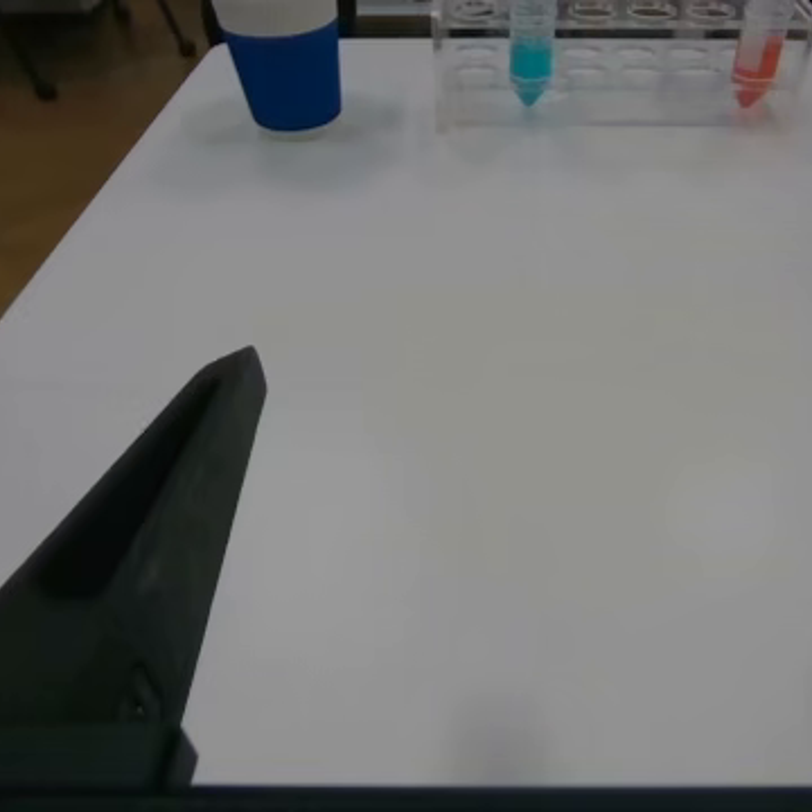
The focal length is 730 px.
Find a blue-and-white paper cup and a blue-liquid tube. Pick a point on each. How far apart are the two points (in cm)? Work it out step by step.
Blue-and-white paper cup: pixel (283, 32), depth: about 42.3 cm
Blue-liquid tube: pixel (528, 59), depth: about 45.7 cm
Offset across the image: about 14.5 cm
Depth offset = 45.7 - 42.3 = 3.4 cm
Distance = sqrt(offset across the image^2 + depth offset^2) = sqrt(14.5^2 + 3.4^2) = 14.9 cm
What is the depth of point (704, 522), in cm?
27.1
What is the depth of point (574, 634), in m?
0.24
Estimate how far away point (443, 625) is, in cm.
24.2
